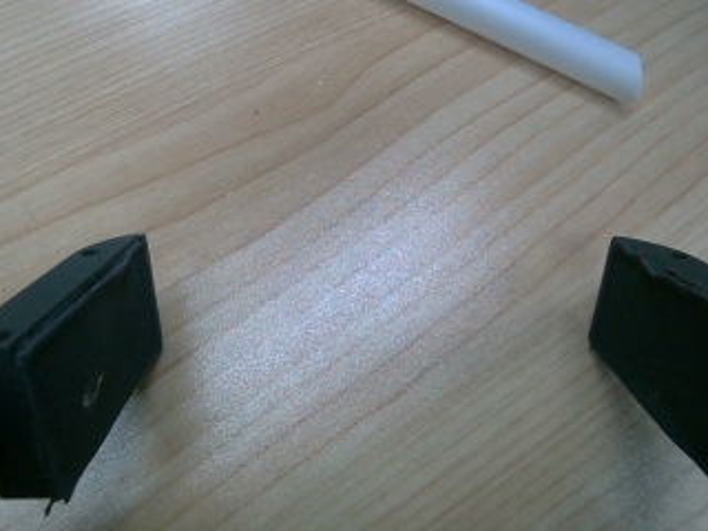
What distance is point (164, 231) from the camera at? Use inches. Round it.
I'd estimate 4 inches.
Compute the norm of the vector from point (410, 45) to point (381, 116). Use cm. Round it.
3 centimeters or so.
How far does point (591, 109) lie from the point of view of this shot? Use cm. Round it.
Point (591, 109) sits about 13 centimeters away.
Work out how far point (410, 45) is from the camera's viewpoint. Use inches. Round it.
The depth is 5 inches.
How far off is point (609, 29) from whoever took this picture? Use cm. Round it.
Point (609, 29) sits about 14 centimeters away.
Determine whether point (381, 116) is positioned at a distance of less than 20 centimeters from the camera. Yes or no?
Yes
